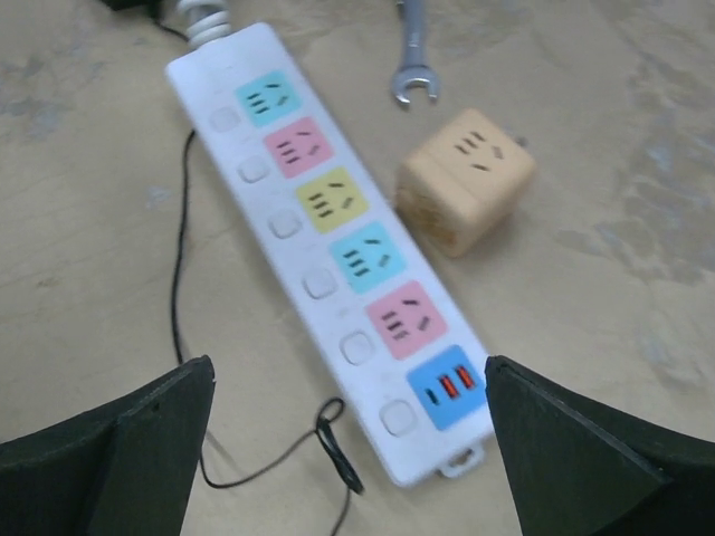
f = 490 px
> With respect to the beige cube socket seen at (464, 175), does the blue cube socket seen at (444, 380) appear down or up in the frame?
Down.
> jaws right of the beige cube socket seen at (464, 175)? Answer yes or no.
No.
> Express, in the camera's frame, the shift needed to bring the white power strip seen at (401, 348) to the location of the beige cube socket seen at (464, 175): left/right, up/down, forward/back.
Right by 3.4 centimetres; up by 9.3 centimetres; forward by 0.1 centimetres.
> keeping the gripper still, which horizontal direction in the frame should the blue cube socket seen at (444, 380) go to line up with it?
Left.
